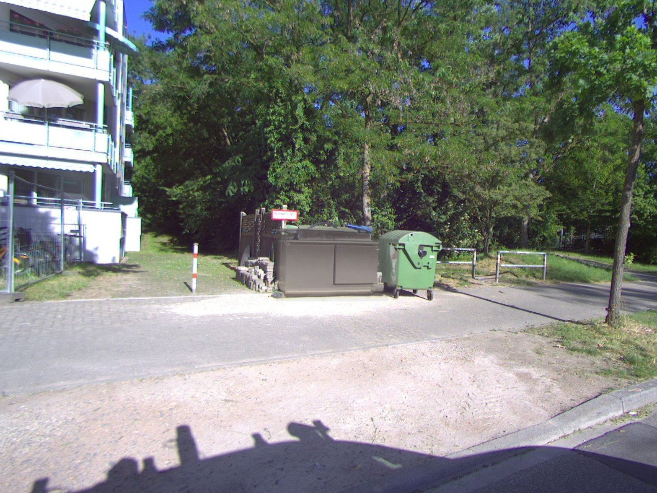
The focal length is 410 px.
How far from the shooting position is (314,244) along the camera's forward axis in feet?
29.0

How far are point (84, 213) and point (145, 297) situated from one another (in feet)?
29.6

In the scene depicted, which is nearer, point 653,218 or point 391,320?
point 391,320

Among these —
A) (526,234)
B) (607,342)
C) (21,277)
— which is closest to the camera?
(607,342)

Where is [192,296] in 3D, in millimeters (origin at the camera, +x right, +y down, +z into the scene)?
(-2433, 863, 7492)

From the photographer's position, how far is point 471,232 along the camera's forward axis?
21.2m

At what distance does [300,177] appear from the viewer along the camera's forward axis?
13.0 metres

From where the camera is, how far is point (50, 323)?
551 centimetres

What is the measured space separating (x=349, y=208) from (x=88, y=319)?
34.3 ft

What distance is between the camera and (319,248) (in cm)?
888

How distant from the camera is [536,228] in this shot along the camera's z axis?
2312cm

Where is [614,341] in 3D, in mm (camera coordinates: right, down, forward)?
(4174, 1336, 5813)

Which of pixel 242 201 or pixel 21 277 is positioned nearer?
pixel 21 277

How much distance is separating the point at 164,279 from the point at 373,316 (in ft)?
17.7

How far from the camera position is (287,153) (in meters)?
12.8

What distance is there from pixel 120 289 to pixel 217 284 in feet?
6.28

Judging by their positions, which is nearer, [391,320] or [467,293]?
[391,320]

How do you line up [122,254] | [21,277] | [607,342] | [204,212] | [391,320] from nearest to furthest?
1. [607,342]
2. [391,320]
3. [21,277]
4. [122,254]
5. [204,212]

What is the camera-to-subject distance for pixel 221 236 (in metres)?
22.9

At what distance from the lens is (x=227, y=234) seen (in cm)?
2232

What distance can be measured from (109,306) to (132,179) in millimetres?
34918

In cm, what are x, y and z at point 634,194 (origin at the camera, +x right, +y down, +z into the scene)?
(1919, -314, 2498)

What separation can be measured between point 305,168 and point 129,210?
17199mm
